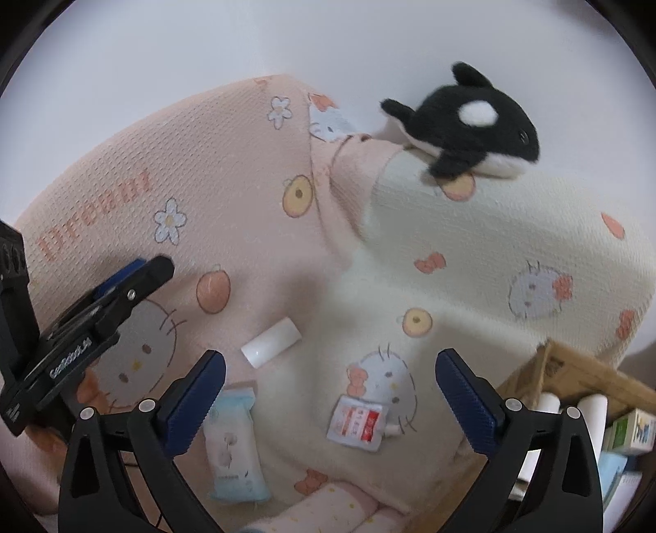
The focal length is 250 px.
(1) Tell me how far it is between the spot at pixel (118, 238) and the spot at pixel (481, 390). (Unit: mm) A rough figure will do. Tell me briefly.
Solution: ~353 millimetres
(2) Looking from the camera, how much further away is the spot at pixel (447, 117) than the spot at pixel (481, 390), in mm? A rough figure will do. Tell me briefly.
Solution: About 170 millimetres further away.
(3) Who's farther from the camera here, the spot at pixel (324, 446) or the spot at pixel (118, 238)? Tell me briefly.
Solution: I'd go with the spot at pixel (324, 446).
(4) Quick one: depth of the spot at pixel (264, 66), in mm? A rough figure will do. Tell me briefly.
Solution: I'd estimate 394 millimetres.
(5) quick q: the spot at pixel (447, 127) under 600 millimetres from the cam? Reply YES or NO.
Solution: YES
